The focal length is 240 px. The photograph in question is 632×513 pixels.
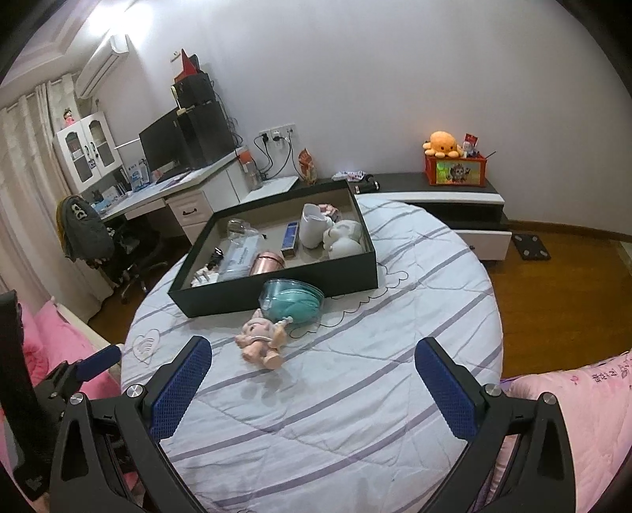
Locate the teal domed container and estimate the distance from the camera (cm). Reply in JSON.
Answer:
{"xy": [294, 302], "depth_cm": 24.9}

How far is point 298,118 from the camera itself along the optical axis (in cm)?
120.8

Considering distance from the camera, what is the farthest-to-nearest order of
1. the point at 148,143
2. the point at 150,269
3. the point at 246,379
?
the point at 150,269
the point at 148,143
the point at 246,379

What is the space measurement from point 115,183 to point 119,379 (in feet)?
7.412

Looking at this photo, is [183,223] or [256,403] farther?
[183,223]

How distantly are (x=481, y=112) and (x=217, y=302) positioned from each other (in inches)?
59.03

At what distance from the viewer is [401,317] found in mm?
241

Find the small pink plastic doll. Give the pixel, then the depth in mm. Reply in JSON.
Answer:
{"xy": [262, 341], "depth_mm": 218}

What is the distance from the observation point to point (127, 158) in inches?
64.86

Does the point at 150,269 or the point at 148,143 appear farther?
the point at 150,269

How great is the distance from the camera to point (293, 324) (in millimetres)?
271

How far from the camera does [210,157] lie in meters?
1.172

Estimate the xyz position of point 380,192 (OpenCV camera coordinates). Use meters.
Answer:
(0.339, -0.383, 1.117)

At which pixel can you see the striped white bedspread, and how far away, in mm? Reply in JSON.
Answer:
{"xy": [316, 414], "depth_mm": 185}

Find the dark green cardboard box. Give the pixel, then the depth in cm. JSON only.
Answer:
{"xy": [342, 279], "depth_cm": 27.2}

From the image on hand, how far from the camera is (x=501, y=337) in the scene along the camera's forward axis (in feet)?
0.624

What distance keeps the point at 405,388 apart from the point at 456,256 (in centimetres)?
19.2

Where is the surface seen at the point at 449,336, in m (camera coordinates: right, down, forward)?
(0.135, 0.065, 0.205)

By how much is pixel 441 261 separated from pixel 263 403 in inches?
10.46

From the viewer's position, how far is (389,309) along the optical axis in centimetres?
25.2

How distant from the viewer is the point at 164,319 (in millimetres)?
327
